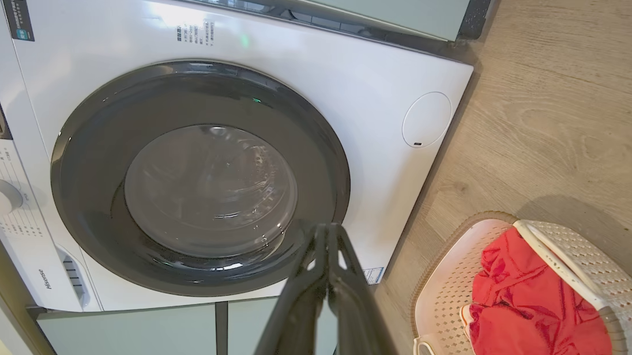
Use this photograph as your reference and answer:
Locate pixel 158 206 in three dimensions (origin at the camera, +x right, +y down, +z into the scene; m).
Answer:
(-0.288, 0.052, 0.524)

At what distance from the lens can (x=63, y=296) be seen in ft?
1.83

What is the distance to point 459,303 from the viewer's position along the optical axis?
19.45 inches

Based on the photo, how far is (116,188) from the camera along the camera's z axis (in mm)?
461

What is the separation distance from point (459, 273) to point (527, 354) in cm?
13.7

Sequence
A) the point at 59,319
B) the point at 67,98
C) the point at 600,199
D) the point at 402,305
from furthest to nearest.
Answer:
the point at 402,305
the point at 59,319
the point at 67,98
the point at 600,199

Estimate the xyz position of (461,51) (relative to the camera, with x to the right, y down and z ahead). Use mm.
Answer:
(277, -243, 540)

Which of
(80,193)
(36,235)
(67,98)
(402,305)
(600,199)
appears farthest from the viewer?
(402,305)

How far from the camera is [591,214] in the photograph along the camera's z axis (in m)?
0.37

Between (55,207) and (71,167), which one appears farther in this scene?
(55,207)

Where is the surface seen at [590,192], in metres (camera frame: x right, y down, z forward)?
(0.377, 0.020, 0.370)

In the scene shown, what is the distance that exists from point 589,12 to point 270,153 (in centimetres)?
52.6

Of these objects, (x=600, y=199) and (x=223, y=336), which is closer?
(x=600, y=199)

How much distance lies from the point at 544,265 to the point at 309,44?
452 millimetres

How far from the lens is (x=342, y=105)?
19.71 inches

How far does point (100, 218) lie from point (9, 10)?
0.30m

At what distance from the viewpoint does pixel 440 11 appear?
0.48m

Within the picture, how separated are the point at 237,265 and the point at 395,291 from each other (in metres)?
0.45

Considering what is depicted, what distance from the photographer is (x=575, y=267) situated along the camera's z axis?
0.27m

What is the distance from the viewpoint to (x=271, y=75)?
44.6 centimetres

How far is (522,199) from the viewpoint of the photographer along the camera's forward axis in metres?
0.46

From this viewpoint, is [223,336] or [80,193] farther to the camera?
[223,336]

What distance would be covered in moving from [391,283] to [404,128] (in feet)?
1.56
